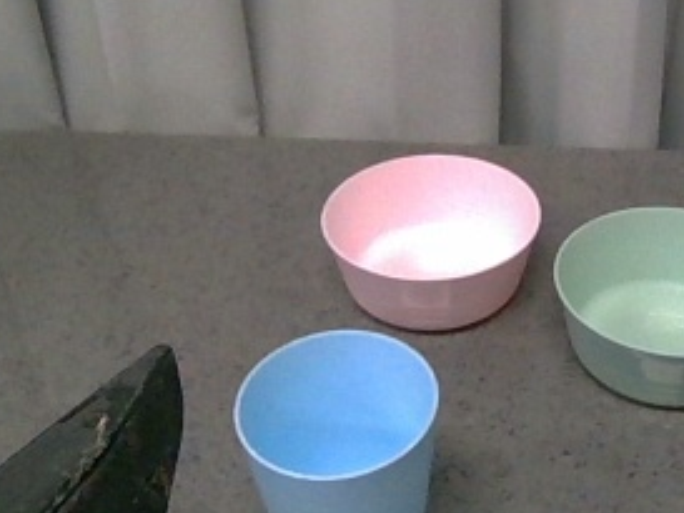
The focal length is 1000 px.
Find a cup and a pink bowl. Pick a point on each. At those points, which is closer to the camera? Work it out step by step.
Cup: pixel (334, 414), depth ~ 41.4 cm
Pink bowl: pixel (429, 231), depth ~ 60.0 cm
Depths: 41.4 < 60.0
Closer: cup
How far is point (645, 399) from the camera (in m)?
0.477
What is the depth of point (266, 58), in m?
0.705
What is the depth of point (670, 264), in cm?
55.0
